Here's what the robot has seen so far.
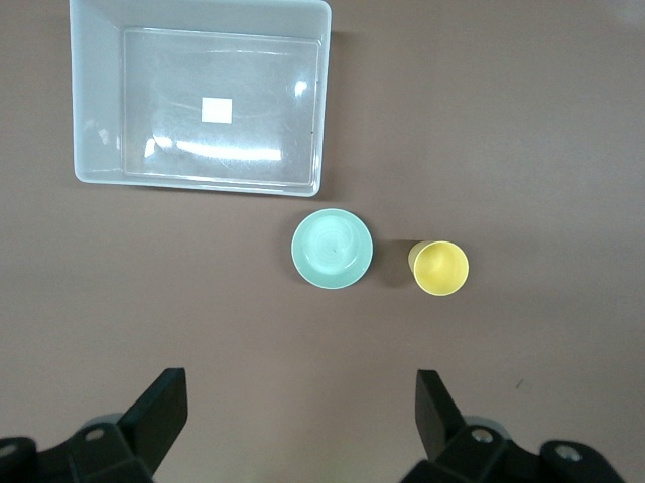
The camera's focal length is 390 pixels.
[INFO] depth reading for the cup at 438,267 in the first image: 58.8 centimeters
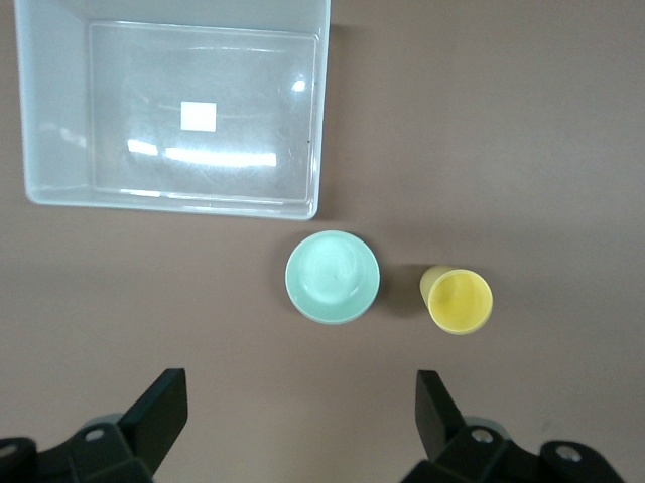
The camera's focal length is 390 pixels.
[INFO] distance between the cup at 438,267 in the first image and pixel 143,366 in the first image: 50.6 centimeters
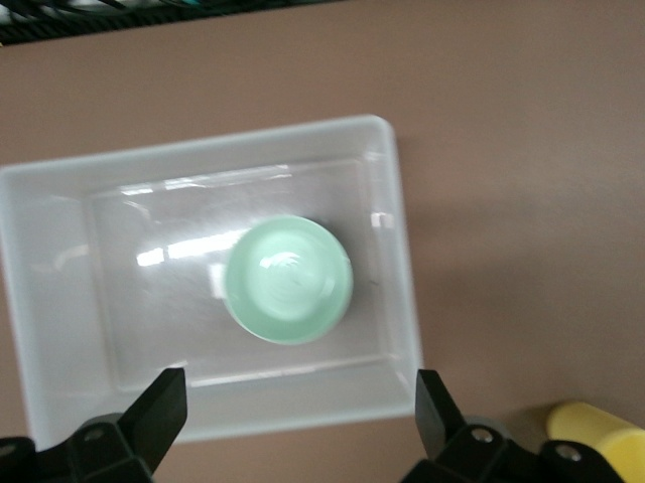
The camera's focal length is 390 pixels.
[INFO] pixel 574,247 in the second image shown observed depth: 53.6 centimeters
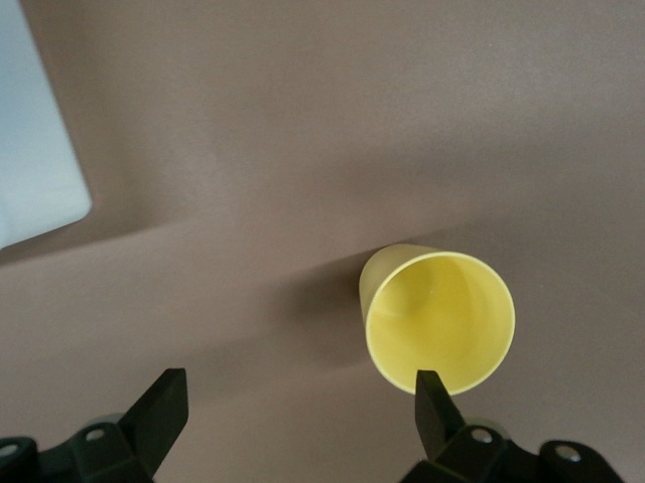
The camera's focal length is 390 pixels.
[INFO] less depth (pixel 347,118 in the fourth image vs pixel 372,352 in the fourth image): pixel 372,352 in the fourth image
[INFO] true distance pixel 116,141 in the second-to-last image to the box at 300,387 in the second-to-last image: 31.5 centimeters
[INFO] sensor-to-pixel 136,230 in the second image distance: 52.9 centimeters
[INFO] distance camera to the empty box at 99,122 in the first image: 54.1 centimeters
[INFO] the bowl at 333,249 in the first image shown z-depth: 62.0 centimeters
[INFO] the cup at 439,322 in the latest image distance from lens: 25.1 centimeters
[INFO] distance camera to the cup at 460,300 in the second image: 51.4 centimeters
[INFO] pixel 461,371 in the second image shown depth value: 56.2 centimeters
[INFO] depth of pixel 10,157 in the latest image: 23.9 centimeters
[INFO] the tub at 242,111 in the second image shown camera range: 50.8 centimeters
